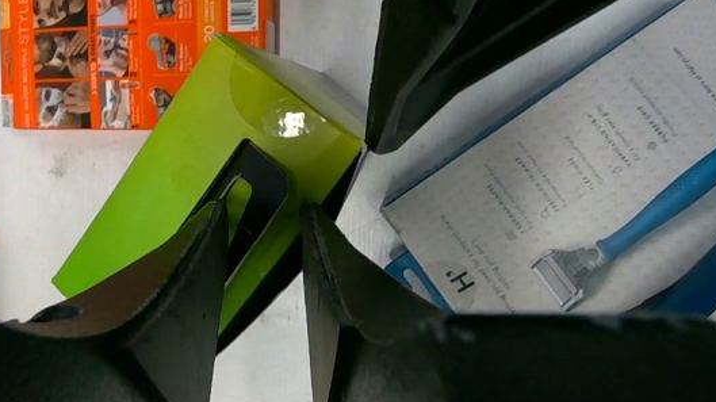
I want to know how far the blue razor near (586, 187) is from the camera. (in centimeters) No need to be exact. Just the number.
27
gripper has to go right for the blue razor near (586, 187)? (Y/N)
Y
